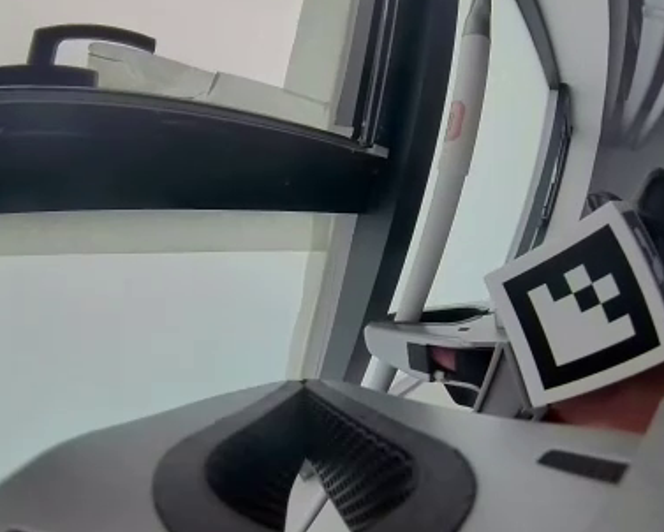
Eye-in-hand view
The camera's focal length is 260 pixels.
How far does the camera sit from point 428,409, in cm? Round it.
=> Roughly 8 cm from the viewpoint.
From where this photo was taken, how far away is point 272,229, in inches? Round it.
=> Estimated at 15 in.
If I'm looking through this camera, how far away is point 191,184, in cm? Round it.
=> I'd estimate 23 cm.
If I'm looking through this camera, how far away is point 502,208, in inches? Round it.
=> Point 502,208 sits about 45 in away.
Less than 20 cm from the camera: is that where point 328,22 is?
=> no
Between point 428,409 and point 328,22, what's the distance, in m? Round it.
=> About 0.46 m apart.
